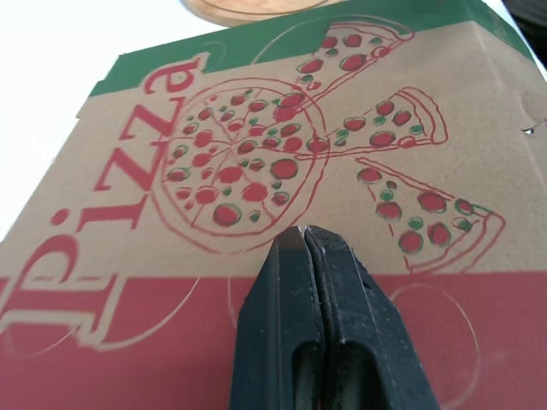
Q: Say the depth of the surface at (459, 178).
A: Approximately 0.104 meters.
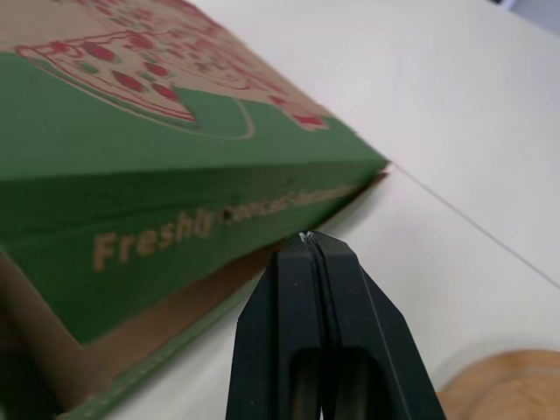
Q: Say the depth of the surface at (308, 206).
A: Approximately 0.158 meters.
